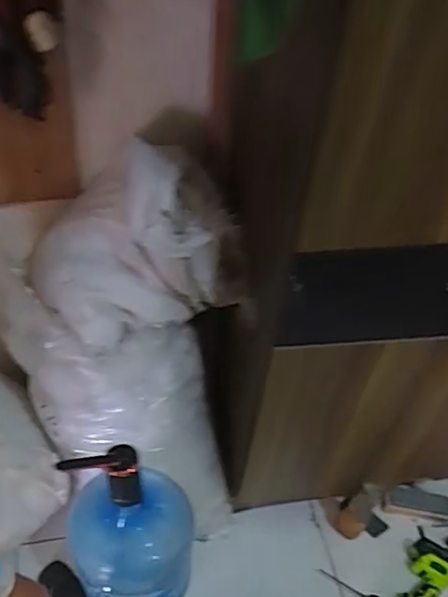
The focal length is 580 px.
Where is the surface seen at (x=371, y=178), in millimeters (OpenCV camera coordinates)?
(201, -153, 924)

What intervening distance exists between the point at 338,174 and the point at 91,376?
0.529 m

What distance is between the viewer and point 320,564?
4.461 ft

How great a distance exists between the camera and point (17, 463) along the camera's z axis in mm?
1155

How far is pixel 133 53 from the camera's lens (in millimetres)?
1082

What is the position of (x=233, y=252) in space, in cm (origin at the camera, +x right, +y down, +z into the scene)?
(0.8, -6.6, 108.2)

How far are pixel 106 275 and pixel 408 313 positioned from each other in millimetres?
511

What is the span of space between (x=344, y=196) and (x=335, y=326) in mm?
195

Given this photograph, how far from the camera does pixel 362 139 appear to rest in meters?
0.901

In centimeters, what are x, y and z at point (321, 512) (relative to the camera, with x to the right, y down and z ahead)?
(24.7, 56.1, 146.0)

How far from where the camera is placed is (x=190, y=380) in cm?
122.6

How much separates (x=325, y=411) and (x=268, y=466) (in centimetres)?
21.4

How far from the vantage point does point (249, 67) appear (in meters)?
0.978

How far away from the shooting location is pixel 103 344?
3.439 ft

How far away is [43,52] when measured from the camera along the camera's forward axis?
838 mm

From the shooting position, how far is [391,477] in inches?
55.52

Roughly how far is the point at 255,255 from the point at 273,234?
0.046m
